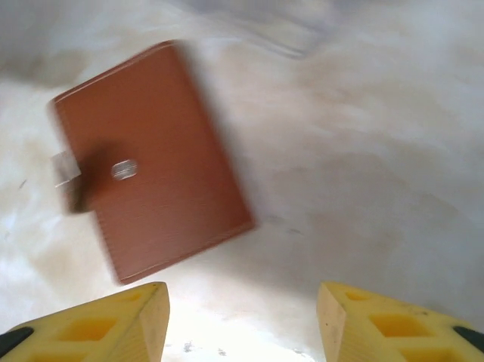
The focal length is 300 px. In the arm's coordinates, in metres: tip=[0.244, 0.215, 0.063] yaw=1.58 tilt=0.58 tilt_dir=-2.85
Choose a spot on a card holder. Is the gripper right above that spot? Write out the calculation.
Card holder: at (150, 158)
Spot straight below the gripper: (262, 266)
Offset right in the image ≈ -0.053 m
Offset up in the image ≈ 0.052 m
Image right, in the arm's axes = (cos(yaw), sin(yaw)) = (cos(1.58), sin(1.58)) = (-0.009, 1.000)
Image up, in the arm's axes = (-sin(yaw), cos(yaw)) = (-1.000, -0.009)
Move = offset right * image right + offset up * image up = -0.053 * (-0.009, 1.000) + 0.052 * (-1.000, -0.009) = (-0.052, -0.053) m
Target = tip + move = (0.244, 0.215) + (-0.052, -0.053) = (0.192, 0.162) m
Length of the move = sqrt((-0.052)^2 + (-0.053)^2) = 0.074 m
Lined up (within 0.02 m)? 0.074 >= 0.02, so no
